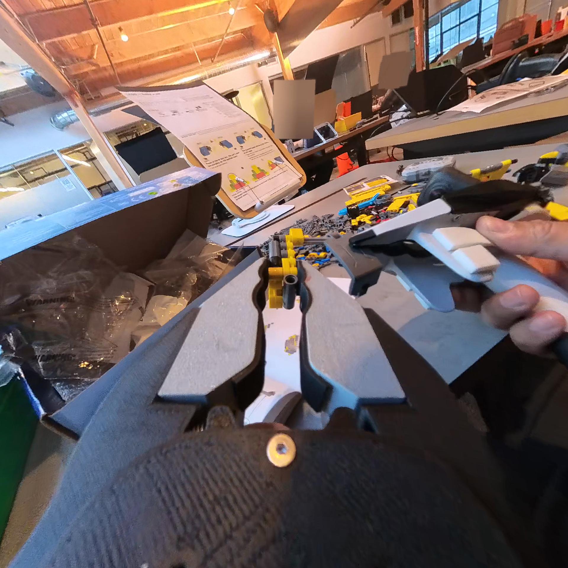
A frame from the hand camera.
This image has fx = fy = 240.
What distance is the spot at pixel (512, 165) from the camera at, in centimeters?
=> ~48 centimetres
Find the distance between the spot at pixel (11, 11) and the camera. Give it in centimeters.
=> ~299 centimetres
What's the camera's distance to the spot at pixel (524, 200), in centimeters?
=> ~16 centimetres
